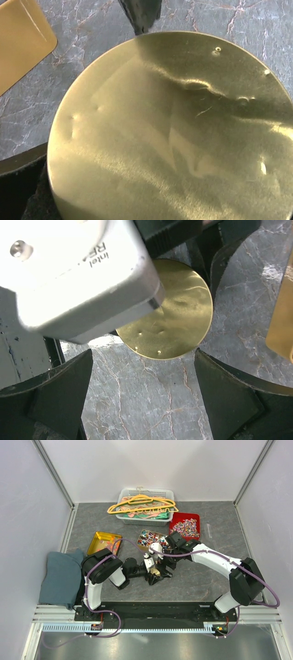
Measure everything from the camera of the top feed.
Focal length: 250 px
[request] Please say distance from gripper finger tip until the round gold lid seen at column 173, row 136.
A. 7.2 centimeters
B. 14.9 centimeters
[reply] A. 7.2 centimeters
